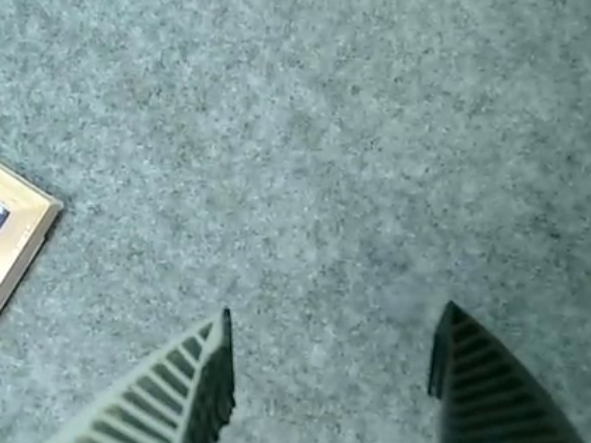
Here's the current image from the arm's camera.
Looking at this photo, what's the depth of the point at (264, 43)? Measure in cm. I'd estimate 19.2 cm.
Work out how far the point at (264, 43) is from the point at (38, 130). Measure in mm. Somewhere around 73 mm.
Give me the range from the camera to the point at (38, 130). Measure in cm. Around 19.6 cm.
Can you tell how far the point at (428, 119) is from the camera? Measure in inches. Depth: 7.4 in.
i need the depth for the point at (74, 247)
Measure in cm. About 19.4 cm.
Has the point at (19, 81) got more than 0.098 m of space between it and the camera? Yes.
